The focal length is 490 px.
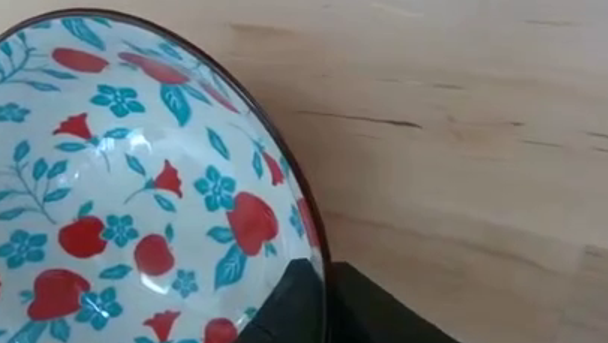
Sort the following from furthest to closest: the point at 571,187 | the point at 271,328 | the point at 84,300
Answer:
the point at 84,300 → the point at 571,187 → the point at 271,328

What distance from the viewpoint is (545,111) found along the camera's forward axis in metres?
0.129

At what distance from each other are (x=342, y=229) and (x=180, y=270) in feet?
0.177

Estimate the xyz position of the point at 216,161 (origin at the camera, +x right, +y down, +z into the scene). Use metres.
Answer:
(-0.026, -0.003, 0.145)

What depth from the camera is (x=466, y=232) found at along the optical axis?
5.53 inches

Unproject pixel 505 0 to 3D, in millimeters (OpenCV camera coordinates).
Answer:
(51, -43, 128)

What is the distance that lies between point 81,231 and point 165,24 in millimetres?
73

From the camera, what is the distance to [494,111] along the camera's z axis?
133 millimetres

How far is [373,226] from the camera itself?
0.149 meters

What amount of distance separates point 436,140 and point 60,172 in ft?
0.369

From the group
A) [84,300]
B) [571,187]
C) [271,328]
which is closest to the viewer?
[271,328]

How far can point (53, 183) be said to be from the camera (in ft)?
0.477

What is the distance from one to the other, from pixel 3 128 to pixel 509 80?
0.137 metres

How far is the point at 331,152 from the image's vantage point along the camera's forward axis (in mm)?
150

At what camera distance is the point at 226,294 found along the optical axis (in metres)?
0.151

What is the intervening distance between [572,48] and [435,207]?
0.053 metres

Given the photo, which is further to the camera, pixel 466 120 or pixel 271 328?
pixel 466 120

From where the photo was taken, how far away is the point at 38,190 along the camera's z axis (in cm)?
14.4

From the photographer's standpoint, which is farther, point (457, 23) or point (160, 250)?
point (160, 250)

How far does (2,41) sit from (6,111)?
0.93 inches

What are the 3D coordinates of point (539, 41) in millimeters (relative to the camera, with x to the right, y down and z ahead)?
(59, -33, 127)

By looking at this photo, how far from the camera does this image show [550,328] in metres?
0.137
